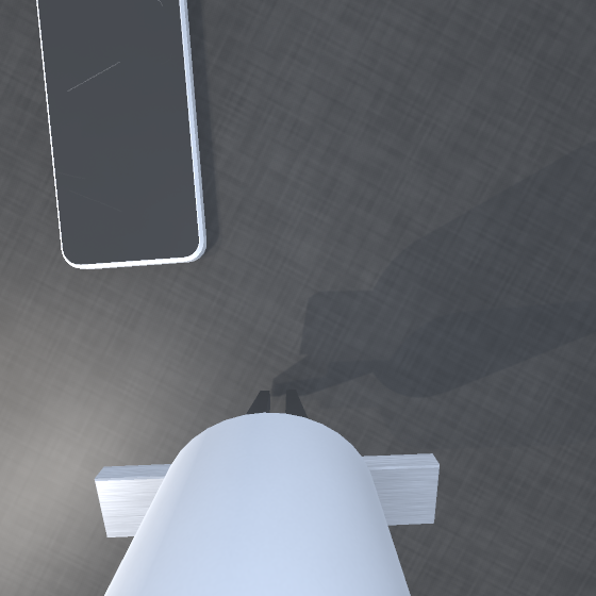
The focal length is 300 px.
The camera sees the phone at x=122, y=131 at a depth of 15.3 centimeters.
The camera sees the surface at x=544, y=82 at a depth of 16.0 centimeters.
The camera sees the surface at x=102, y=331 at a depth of 16.5 centimeters.
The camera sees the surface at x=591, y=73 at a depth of 16.0 centimeters.
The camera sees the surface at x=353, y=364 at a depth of 16.6 centimeters.
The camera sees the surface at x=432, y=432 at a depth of 16.7 centimeters.
